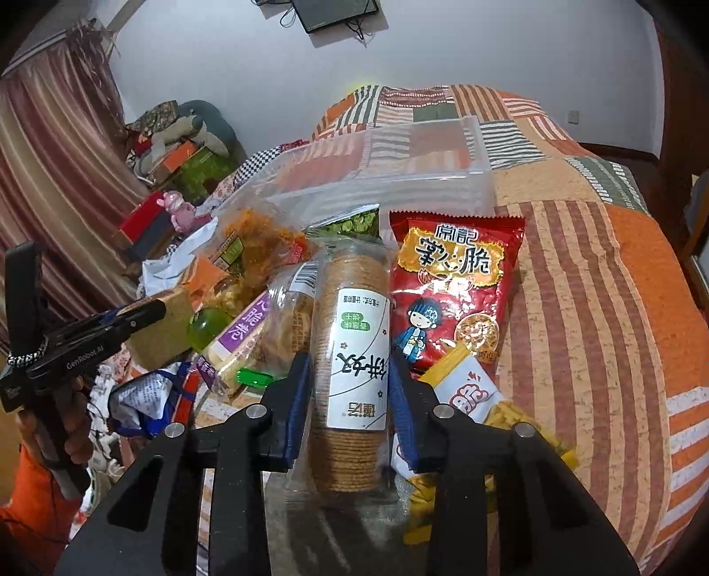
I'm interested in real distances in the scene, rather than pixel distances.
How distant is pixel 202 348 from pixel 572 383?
258 mm

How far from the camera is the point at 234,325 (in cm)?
19.7

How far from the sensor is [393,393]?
10.1 centimetres

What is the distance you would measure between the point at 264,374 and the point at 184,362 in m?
0.11

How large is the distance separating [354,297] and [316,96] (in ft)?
5.37

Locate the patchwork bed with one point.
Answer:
(598, 310)

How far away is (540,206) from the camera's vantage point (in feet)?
0.62

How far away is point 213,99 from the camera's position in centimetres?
130.0

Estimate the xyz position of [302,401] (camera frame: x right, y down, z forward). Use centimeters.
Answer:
(-1.5, 3.7, 8.8)

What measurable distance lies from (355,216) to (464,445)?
0.15 metres

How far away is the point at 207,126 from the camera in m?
1.33

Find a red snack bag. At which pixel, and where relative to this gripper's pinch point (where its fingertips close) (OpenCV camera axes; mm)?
(452, 293), offset (57, -37, 13)

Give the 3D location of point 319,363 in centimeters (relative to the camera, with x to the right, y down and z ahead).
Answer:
(-1.1, 2.8, 10.8)

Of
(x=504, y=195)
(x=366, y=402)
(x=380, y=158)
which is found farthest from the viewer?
(x=380, y=158)

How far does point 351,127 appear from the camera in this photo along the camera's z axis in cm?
53.4

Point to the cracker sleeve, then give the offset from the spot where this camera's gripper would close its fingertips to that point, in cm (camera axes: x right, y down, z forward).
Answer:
(350, 377), offset (0.1, -0.4, -2.7)

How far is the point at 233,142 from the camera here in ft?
4.82

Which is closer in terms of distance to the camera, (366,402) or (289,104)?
(366,402)

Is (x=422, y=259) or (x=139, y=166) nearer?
(x=422, y=259)

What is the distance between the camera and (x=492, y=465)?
0.06 m
